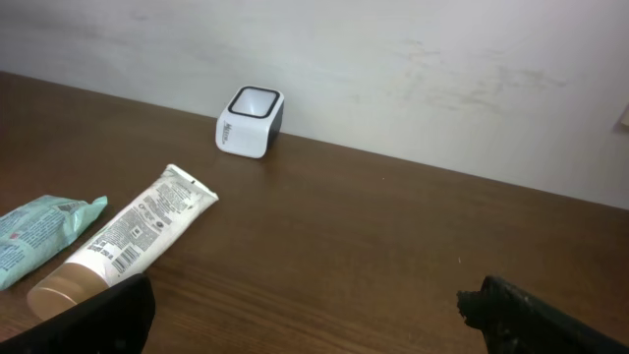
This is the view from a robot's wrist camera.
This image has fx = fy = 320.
What depth does the camera see point <147, 96> at? (in millimetres) Answer in JSON. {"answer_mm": 700}
Is the distance from the camera to point <427, 226> smaller than the distance from the camera to point <224, 157>? Answer in JSON. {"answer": true}
Need depth of point <176, 104> from the camera. (in millimetres) Answer in JSON. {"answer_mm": 690}
Which one is farther, camera-wise: point <502, 261> or point <503, 151>? Answer in JSON. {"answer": "point <503, 151>"}
distance from camera to point <443, 31>? (in millimetres) Answer in JSON. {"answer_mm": 499}
How much is the distance from point <443, 31> to point <503, 151>? (in millimetres) Answer in JSON. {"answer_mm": 234}
What is the distance between point <502, 261> and point <147, 96>, measured point to point? (in millimetres) Answer in JSON. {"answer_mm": 728}
